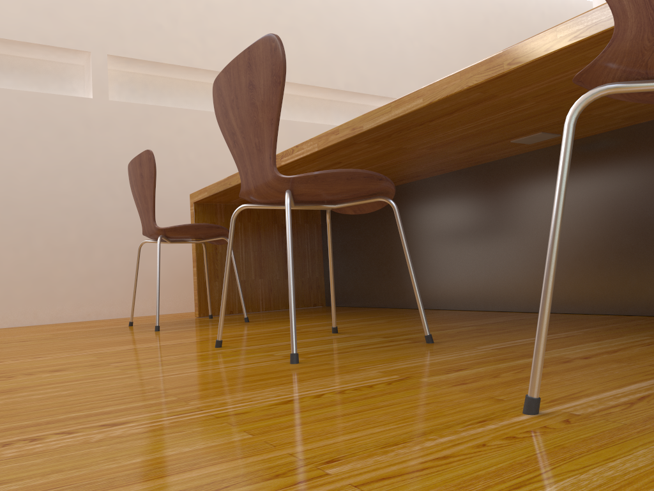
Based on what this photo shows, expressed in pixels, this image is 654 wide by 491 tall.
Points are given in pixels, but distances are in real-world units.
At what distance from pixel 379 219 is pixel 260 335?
1158mm

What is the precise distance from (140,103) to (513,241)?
2.46 m

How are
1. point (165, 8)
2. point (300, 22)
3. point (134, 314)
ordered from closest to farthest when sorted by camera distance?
point (134, 314), point (165, 8), point (300, 22)

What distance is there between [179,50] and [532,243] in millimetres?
2430

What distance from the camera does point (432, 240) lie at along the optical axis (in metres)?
2.39

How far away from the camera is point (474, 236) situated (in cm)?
219

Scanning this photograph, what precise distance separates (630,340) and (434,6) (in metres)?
3.99

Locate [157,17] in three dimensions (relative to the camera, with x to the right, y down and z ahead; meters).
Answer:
(-1.00, -1.34, 3.33)

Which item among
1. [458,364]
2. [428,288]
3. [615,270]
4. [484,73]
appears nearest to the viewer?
[458,364]

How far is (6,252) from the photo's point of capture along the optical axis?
2.83 metres

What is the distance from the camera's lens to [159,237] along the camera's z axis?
2.18 meters

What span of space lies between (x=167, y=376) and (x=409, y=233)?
1636 mm

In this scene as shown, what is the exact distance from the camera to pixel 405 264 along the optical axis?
99.8 inches

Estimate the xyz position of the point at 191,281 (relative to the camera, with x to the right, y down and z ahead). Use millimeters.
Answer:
(-795, 211, 3319)

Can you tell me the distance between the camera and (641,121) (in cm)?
162

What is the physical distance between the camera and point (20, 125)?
2904 mm

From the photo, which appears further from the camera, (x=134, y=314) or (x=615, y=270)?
(x=134, y=314)

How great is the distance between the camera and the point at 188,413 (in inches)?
29.2

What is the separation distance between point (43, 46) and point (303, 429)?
10.1 feet

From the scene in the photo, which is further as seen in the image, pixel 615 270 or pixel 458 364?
pixel 615 270

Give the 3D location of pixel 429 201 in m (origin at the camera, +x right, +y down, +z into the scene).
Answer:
(0.43, -0.19, 2.40)

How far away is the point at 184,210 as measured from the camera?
333 cm

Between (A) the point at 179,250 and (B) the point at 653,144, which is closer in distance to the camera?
(B) the point at 653,144
